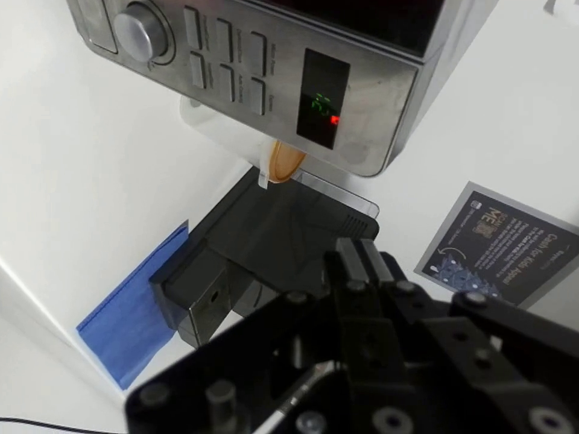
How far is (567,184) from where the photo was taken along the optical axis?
68.8 centimetres

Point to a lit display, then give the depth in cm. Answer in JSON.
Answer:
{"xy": [323, 99], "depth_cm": 22.8}

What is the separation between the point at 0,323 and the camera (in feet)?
4.703

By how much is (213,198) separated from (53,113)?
0.338m

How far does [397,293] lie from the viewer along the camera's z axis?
0.128m

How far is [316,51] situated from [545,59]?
498mm

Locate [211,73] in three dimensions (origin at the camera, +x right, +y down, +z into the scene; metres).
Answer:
(-0.047, -0.086, 0.264)

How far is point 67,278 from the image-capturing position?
0.455 meters

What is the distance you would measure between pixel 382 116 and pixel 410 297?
0.113m

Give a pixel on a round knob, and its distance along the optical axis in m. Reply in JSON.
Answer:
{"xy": [140, 33], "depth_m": 0.259}

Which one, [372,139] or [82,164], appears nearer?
[372,139]

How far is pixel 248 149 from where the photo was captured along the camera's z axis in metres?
0.474

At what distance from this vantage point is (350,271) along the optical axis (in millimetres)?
145

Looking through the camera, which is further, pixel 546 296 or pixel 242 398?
pixel 546 296

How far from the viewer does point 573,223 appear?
0.736 meters

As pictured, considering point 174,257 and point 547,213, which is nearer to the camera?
point 174,257

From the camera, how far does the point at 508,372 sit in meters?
0.091

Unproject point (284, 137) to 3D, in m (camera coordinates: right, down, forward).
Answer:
(-0.003, -0.048, 0.267)

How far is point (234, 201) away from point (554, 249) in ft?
1.890
